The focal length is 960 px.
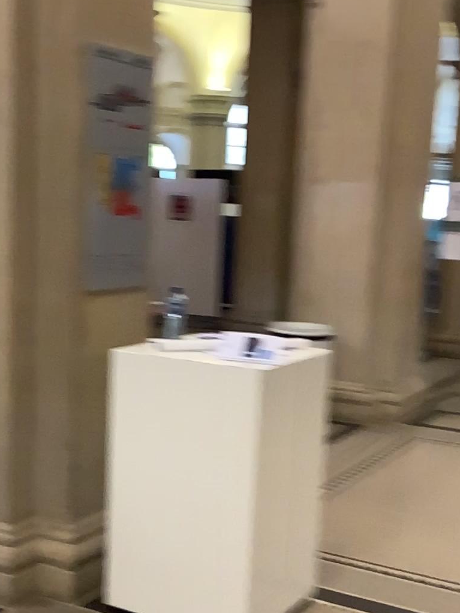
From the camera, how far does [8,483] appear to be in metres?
3.59

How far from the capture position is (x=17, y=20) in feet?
11.4

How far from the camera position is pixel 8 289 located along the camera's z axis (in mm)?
3522

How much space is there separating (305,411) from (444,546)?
1441mm

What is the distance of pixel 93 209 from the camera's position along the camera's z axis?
3.70 m

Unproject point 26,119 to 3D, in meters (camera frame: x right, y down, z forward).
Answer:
(-0.74, -0.68, 3.51)

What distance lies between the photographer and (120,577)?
346cm

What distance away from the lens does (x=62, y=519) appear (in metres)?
3.63

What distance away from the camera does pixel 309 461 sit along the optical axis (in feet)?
11.4

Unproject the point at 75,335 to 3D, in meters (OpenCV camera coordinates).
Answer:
(-0.59, 0.11, 3.63)

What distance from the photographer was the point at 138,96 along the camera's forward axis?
379cm

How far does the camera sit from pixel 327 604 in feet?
12.1

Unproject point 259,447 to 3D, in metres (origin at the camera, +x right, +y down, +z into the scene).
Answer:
(0.10, 0.47, 3.17)

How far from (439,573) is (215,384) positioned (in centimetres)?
156
